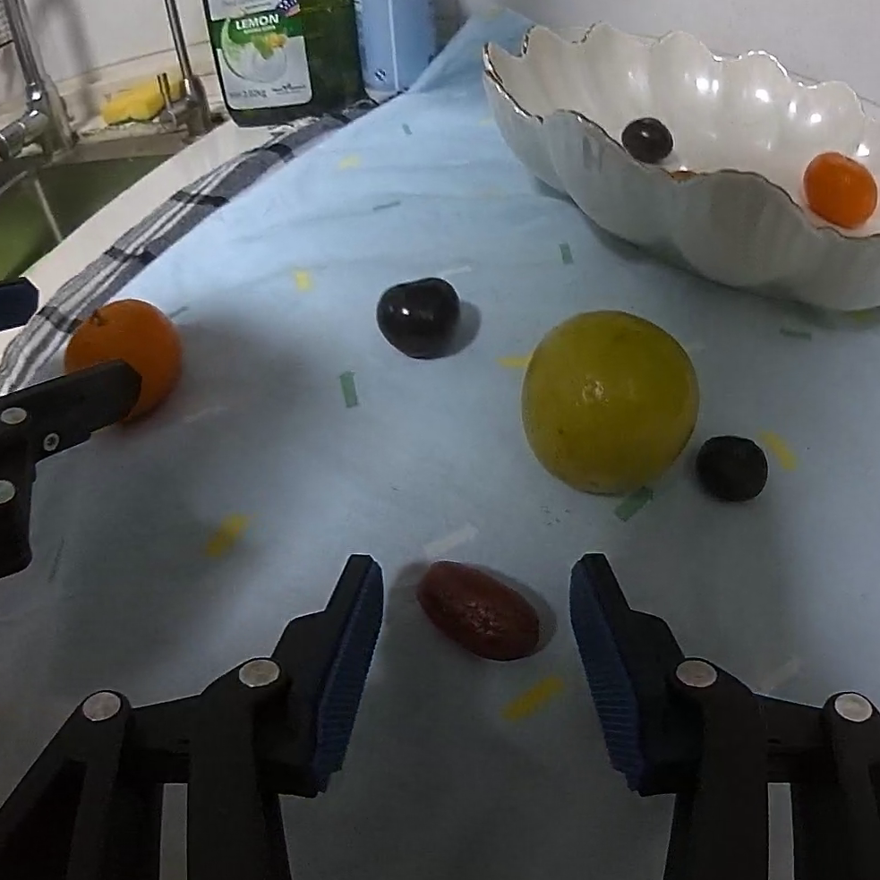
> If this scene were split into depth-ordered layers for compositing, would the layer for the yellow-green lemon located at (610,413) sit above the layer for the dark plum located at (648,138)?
yes
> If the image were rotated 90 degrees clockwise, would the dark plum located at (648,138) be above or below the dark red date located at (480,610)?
below
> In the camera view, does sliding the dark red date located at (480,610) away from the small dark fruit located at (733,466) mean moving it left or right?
left
